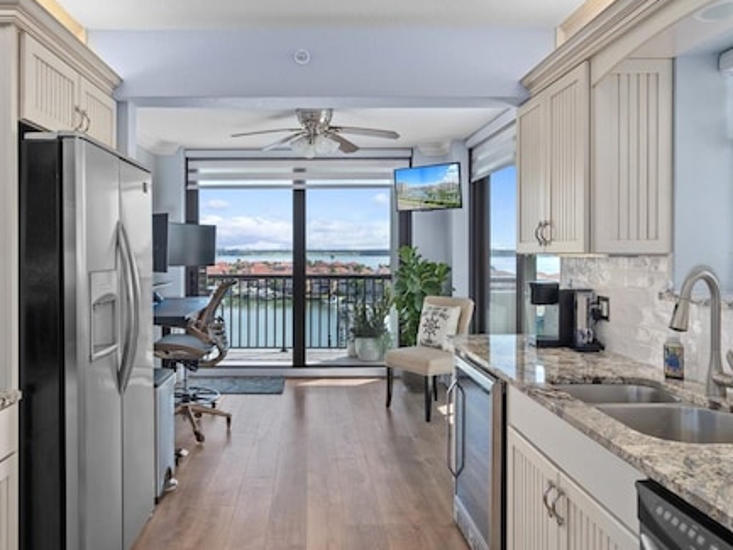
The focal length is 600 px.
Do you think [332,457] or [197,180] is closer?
[332,457]

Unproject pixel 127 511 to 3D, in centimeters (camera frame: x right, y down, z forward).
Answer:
(-107, 106, 260)

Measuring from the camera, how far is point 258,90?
122 inches

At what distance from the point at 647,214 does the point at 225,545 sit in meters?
2.39

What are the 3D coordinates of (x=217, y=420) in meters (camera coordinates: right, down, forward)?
(-1.24, 1.20, 4.86)

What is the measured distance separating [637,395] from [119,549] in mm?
2181

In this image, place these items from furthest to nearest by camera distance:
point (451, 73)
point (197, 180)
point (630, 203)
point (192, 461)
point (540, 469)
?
point (197, 180)
point (192, 461)
point (451, 73)
point (630, 203)
point (540, 469)

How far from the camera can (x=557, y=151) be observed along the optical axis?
2788 millimetres

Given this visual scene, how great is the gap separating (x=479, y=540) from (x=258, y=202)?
15.3 feet

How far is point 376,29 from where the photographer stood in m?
3.13

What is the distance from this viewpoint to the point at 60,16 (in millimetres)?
2764

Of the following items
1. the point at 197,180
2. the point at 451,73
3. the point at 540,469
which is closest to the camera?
the point at 540,469

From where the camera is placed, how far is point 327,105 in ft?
10.9

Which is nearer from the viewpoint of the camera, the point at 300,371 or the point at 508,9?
the point at 508,9

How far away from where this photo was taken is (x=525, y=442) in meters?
2.26

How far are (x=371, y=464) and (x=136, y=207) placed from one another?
90.0 inches

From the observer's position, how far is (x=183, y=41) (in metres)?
3.04

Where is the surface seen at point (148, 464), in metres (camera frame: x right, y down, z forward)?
(-1.09, 0.94, 2.90)

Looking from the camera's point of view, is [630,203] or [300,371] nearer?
[630,203]

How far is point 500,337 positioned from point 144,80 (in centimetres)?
237

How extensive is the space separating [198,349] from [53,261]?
2.31 meters

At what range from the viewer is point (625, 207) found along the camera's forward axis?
8.42ft

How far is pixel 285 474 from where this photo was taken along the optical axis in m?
3.71
